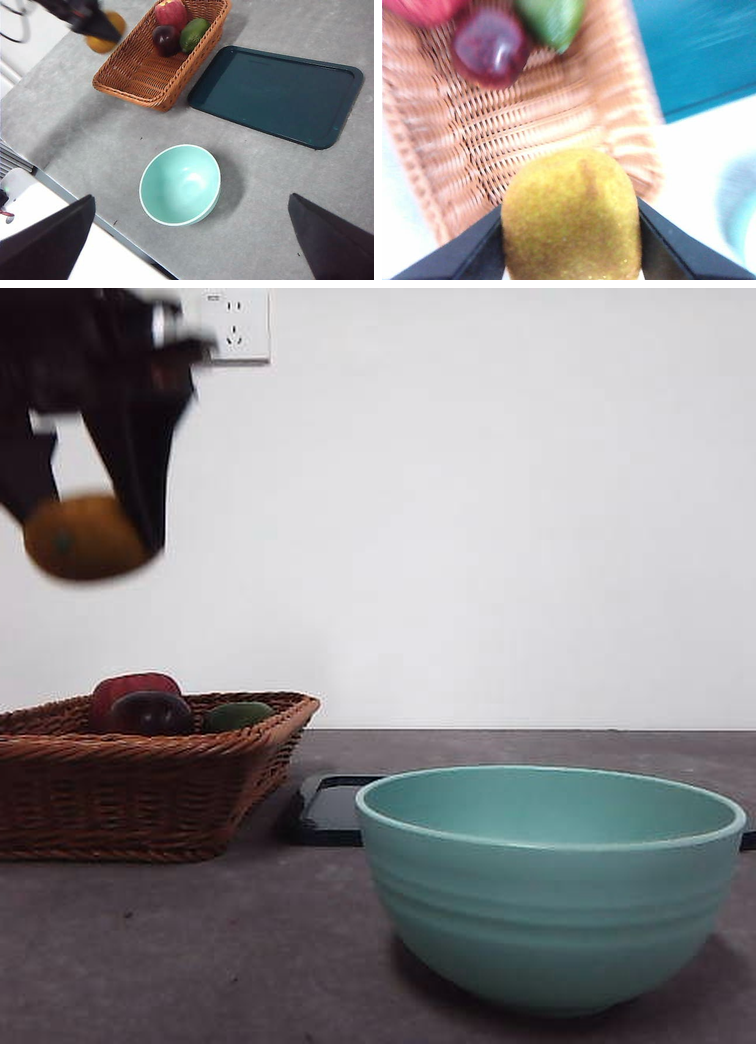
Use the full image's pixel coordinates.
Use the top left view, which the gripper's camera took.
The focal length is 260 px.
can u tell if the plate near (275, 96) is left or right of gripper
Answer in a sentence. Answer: The lateral correction needed for the plate near (275, 96) is to the right.
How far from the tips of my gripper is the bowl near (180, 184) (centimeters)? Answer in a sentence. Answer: The bowl near (180, 184) is located 30.1 cm from the end effector's fingertips.
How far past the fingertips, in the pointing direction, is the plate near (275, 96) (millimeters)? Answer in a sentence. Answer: The forward offset of the plate near (275, 96) from the gripper's fingertips along the gripper's pointing direction is 343 mm.
